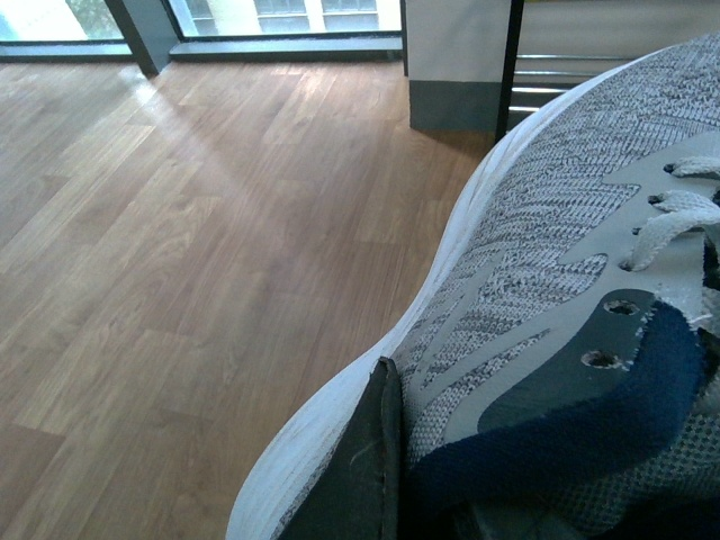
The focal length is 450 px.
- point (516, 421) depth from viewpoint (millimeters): 60
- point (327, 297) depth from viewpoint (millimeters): 721
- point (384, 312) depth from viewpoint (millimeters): 681
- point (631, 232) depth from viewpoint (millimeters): 87
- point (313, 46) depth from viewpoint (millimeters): 1256
